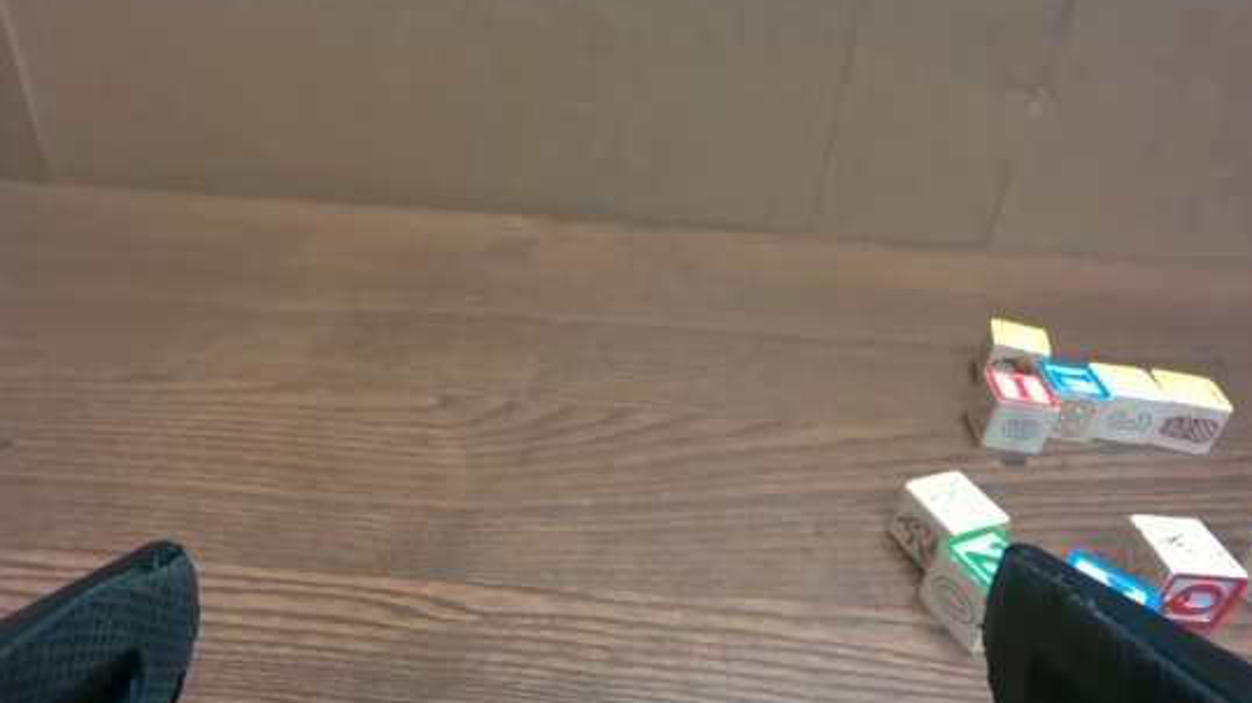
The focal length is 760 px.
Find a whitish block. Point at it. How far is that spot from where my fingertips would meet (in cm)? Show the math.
Where the fingertips would meet: at (572, 586), depth ≈ 9.5 cm
Whitish block: at (945, 506), depth ≈ 31.0 cm
Ahead = object depth - fingertip depth = 31.0 - 9.5 = 21.5 cm
Right of the fingertips ≈ 15.2 cm
Down from the fingertips ≈ 4.4 cm
Distance = sqrt(ahead^2 + right^2 + down^2) = sqrt(21.5^2 + 15.2^2 + 4.4^2) = 26.7 cm
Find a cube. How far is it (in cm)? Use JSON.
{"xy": [1174, 557], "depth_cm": 29.2}
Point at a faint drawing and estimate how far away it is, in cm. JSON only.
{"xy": [1185, 429], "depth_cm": 39.1}
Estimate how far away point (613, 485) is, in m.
0.35
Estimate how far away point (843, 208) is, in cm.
60.6
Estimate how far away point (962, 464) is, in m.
0.38
